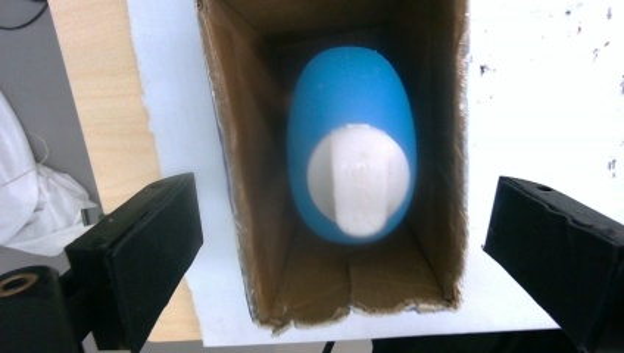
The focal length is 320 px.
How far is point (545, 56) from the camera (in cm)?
26.5
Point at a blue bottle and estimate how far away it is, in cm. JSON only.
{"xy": [352, 133], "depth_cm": 12.4}
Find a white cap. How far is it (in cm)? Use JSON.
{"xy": [358, 166], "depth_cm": 12.1}
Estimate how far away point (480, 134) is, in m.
0.281
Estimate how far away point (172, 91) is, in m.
0.303
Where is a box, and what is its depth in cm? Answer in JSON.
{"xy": [315, 280], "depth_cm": 17.3}
